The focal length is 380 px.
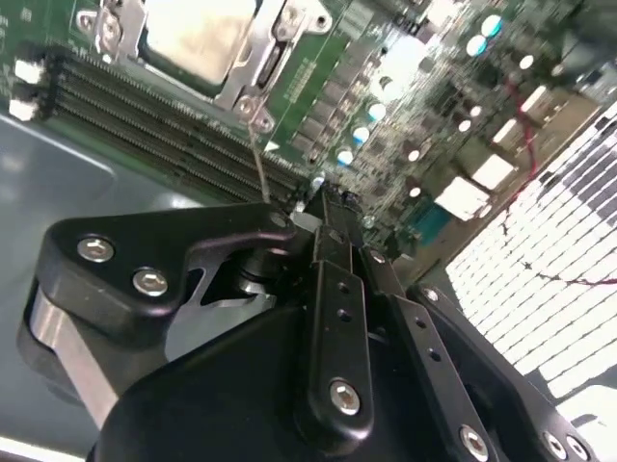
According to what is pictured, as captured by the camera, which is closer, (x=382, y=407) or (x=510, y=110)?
(x=382, y=407)

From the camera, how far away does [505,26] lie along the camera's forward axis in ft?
0.566

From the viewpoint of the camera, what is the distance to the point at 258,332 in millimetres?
76

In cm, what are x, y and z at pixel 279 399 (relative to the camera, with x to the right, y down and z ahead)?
(-0.5, 2.9, 6.4)

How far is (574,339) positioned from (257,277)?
0.107 m

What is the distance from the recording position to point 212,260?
3.67 inches

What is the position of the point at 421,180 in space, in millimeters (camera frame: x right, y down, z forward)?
(64, -27, 213)

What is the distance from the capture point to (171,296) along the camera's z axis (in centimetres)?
6.9

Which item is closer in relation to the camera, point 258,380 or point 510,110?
point 258,380

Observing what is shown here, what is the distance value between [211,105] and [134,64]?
4.0 centimetres

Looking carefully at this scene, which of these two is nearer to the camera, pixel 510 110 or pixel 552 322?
pixel 552 322

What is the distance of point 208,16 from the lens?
167mm

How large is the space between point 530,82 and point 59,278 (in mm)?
202

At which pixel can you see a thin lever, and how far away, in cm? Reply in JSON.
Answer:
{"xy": [257, 159], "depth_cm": 21.1}

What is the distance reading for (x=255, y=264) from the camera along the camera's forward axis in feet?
0.350

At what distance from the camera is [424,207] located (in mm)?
222

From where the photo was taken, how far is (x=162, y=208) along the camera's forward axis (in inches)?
8.44

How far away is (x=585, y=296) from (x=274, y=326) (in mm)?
114
